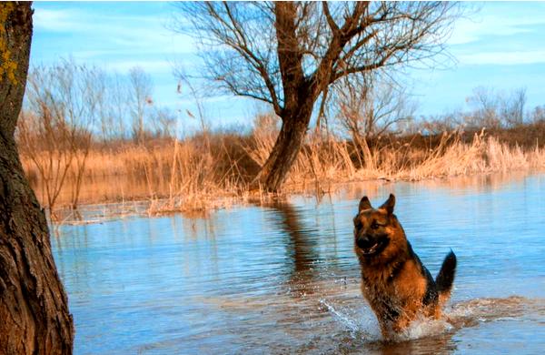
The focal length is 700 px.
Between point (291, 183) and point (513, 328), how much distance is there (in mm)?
17343

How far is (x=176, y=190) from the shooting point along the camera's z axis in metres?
18.8

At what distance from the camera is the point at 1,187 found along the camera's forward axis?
15.5 feet

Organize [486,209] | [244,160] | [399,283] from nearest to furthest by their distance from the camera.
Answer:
[399,283], [486,209], [244,160]

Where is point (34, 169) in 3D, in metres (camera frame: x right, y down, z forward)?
(-9.84, -0.32, 29.09)

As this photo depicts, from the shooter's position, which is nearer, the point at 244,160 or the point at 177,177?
the point at 177,177

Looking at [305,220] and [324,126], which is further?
[324,126]

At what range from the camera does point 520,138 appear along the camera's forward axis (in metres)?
36.4

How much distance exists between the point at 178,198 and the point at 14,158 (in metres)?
14.0

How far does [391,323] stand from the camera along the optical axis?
626 cm

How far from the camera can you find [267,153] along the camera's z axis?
24141 millimetres

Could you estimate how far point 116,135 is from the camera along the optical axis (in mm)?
33250

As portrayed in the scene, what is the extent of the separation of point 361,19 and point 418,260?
14332 mm

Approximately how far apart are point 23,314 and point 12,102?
1519 mm

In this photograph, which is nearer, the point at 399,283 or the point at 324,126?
the point at 399,283

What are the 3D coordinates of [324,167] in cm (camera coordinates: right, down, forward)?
(165, -33, 2220)

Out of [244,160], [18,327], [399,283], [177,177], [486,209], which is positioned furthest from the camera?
[244,160]

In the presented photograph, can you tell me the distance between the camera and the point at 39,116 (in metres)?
18.2

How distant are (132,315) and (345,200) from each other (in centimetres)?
1131

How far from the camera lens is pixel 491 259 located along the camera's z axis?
9.23m

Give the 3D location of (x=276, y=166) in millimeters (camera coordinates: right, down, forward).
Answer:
(126, -350, 21734)

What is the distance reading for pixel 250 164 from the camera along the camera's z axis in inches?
1119

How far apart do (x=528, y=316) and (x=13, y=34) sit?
4938 millimetres
